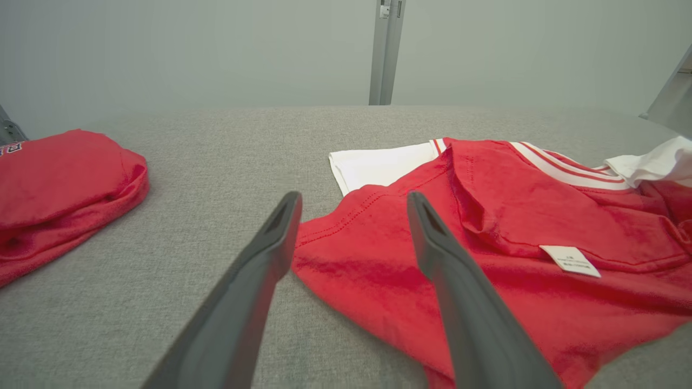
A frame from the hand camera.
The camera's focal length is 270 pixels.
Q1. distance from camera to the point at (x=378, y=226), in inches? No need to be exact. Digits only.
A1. 8

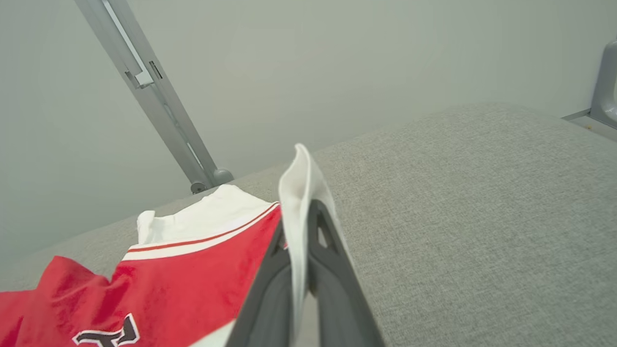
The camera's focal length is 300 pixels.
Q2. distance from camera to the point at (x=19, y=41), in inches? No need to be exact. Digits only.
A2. 20

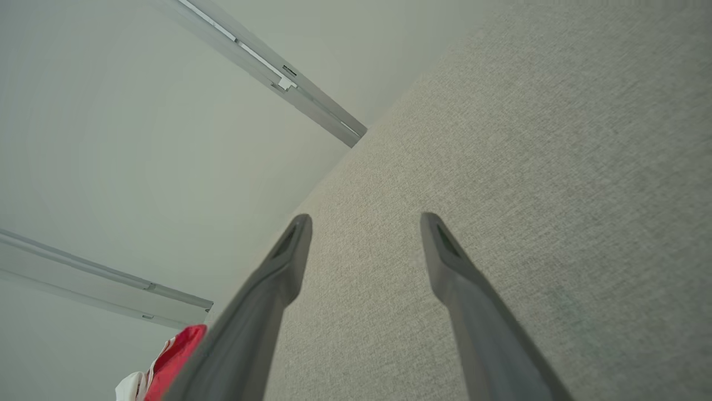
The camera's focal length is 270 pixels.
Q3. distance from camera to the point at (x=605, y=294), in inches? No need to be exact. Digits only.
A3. 5

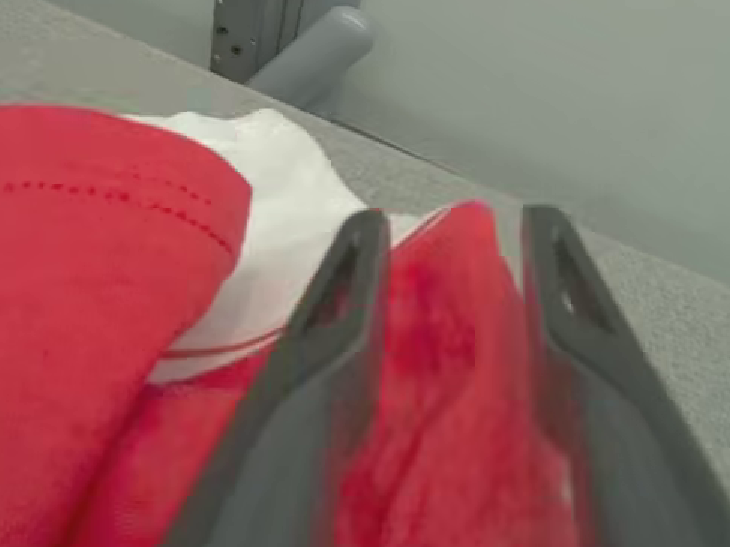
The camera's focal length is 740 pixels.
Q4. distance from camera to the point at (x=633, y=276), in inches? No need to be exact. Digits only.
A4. 10

